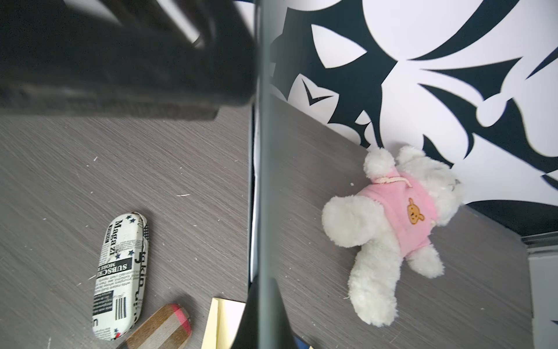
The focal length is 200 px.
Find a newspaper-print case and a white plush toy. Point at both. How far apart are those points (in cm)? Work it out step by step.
Newspaper-print case: at (123, 261), depth ≈ 28.4 cm
White plush toy: at (386, 218), depth ≈ 30.4 cm
Offset in the image plane ≈ 40.0 cm
Depth offset = 30.4 - 28.4 = 2.0 cm
Straight-line distance = √(offset in the image plane² + depth offset²) = √(40.0² + 2.0²) = 40.0 cm
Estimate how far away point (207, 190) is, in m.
0.382
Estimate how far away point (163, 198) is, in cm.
36.6
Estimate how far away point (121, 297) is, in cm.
26.5
